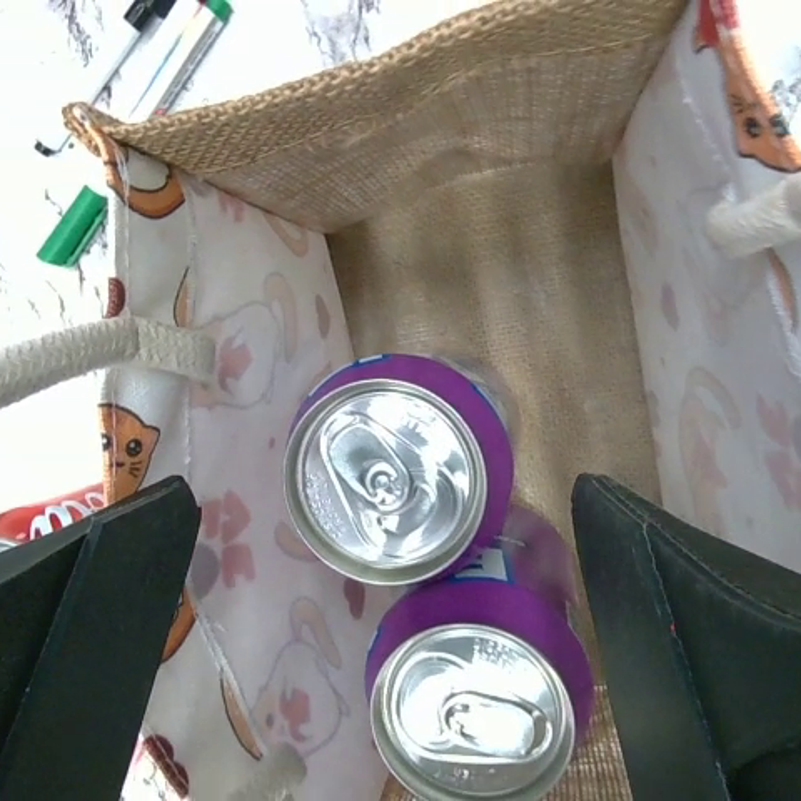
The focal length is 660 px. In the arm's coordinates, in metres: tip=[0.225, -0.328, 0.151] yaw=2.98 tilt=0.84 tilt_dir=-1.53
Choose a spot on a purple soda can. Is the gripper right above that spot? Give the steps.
Purple soda can: at (478, 671)
Going straight down, the gripper lands at: (402, 477)
Gap right in the image ≈ 0.019 m
Gap up in the image ≈ -0.052 m
Image right, in the arm's axes = (cos(yaw), sin(yaw)) = (cos(2.98), sin(2.98)) = (-0.987, 0.161)
Image up, in the arm's axes = (-sin(yaw), cos(yaw)) = (-0.161, -0.987)
Move = gap right · image right + gap up · image up = 0.019 · (-0.987, 0.161) + (-0.052) · (-0.161, -0.987) = (-0.010, 0.054) m
Target = tip + move = (0.225, -0.328) + (-0.010, 0.054) = (0.215, -0.274) m
Distance to move = √((-0.010)² + 0.054²) = 0.055 m
Lined up (within 0.02 m)? 0.055 ≥ 0.02, so no
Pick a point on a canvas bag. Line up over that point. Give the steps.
Canvas bag: at (406, 132)
Going straight down, the gripper lands at: (402, 477)
Gap right in the image ≈ -0.001 m
Gap up in the image ≈ 0.090 m
Image right, in the arm's axes = (cos(yaw), sin(yaw)) = (cos(2.98), sin(2.98)) = (-0.987, 0.161)
Image up, in the arm's axes = (-sin(yaw), cos(yaw)) = (-0.161, -0.987)
Move = gap right · image right + gap up · image up = -0.001 · (-0.987, 0.161) + 0.090 · (-0.161, -0.987) = (-0.014, -0.089) m
Target = tip + move = (0.225, -0.328) + (-0.014, -0.089) = (0.211, -0.417) m
Distance to move = √((-0.014)² + (-0.089)²) = 0.090 m
Lined up before moving (within 0.02 m)? 0.090 ≥ 0.02, so no
